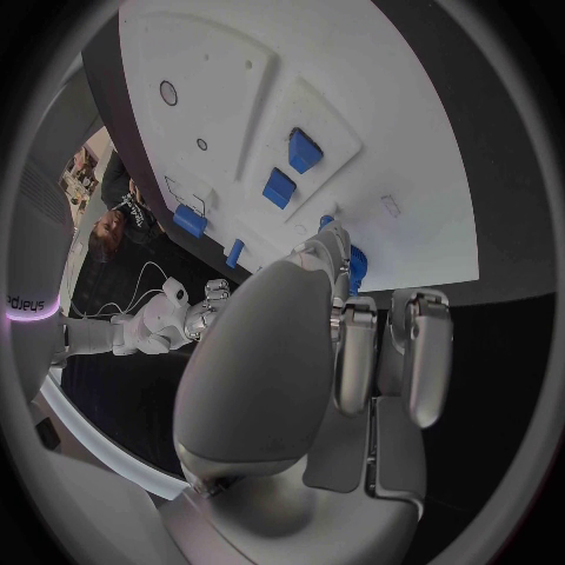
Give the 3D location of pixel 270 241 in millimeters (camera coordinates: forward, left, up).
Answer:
(238, 21, 50)

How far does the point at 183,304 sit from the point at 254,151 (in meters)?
0.282

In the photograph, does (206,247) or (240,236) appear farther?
(206,247)

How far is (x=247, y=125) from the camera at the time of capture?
3.61 inches

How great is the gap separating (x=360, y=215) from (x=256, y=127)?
0.107m

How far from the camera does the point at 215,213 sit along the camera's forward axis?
0.241m

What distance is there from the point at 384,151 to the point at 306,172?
0.058 m

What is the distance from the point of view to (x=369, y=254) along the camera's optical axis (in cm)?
16.3

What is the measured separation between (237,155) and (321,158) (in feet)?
0.243

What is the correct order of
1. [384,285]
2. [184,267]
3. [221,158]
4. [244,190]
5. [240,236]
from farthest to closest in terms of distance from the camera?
[184,267], [240,236], [384,285], [244,190], [221,158]

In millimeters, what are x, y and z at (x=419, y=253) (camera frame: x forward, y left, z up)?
(122, -136, 23)

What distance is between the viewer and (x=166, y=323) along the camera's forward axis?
27.2 centimetres

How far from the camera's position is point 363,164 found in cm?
9.1

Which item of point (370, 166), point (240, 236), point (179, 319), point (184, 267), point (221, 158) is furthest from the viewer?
point (184, 267)

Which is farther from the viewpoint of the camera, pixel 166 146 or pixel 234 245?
pixel 234 245

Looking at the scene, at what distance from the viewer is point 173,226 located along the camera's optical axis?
432 millimetres

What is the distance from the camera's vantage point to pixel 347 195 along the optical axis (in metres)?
0.119

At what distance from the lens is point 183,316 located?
29.0 cm

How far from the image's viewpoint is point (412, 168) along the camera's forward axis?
0.239 ft

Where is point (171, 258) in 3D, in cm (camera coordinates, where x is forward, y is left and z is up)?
(108.3, 90.7, 15.6)

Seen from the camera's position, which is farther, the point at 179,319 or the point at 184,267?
the point at 184,267

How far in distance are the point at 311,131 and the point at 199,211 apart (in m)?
0.196

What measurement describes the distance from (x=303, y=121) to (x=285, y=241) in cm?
14.7
